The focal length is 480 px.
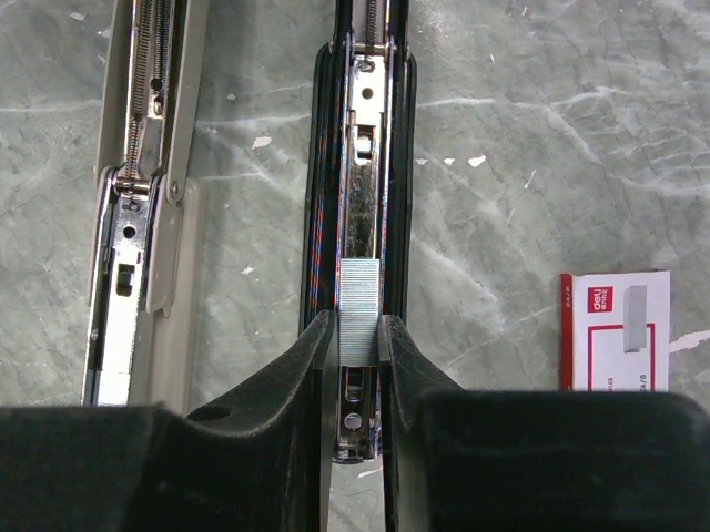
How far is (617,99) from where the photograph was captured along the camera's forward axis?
0.599ft

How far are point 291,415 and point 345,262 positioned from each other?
0.08m

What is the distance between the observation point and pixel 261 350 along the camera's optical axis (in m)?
0.19

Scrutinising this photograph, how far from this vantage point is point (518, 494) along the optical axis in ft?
0.10

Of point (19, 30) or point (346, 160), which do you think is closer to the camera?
point (346, 160)

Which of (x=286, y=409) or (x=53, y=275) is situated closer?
(x=286, y=409)

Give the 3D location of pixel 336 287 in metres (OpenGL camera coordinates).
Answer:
(-0.006, -0.007, -0.153)

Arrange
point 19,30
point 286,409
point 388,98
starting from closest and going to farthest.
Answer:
1. point 286,409
2. point 388,98
3. point 19,30

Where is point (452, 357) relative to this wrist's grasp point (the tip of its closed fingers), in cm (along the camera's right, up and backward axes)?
(3.6, -1.8, -4.0)

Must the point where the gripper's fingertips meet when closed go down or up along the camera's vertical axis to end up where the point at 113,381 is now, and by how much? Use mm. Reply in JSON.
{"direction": "down", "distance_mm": 20}

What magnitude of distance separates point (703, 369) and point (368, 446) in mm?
146

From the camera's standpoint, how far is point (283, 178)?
18.4 cm

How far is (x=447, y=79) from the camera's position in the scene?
0.596 ft

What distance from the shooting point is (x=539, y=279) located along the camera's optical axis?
188mm

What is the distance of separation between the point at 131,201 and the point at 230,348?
65mm

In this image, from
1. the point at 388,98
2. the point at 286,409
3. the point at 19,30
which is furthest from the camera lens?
the point at 19,30

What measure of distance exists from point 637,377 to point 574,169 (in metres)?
0.08

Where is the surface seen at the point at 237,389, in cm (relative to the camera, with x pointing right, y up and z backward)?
(-2.1, -2.3, -8.9)

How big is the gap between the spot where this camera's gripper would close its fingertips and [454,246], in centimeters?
5.8

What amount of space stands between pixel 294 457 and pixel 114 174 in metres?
0.12

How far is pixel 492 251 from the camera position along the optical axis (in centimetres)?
18.7

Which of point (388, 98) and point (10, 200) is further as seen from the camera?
point (10, 200)

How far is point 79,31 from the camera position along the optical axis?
180 millimetres

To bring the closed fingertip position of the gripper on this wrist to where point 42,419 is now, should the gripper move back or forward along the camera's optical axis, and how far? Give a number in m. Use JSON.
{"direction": "back", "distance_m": 0.115}

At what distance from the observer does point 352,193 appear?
0.16 meters

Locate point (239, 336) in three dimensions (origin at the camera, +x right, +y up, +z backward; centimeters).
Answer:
(-4.4, -2.7, -18.9)

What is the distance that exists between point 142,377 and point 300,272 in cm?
6.6
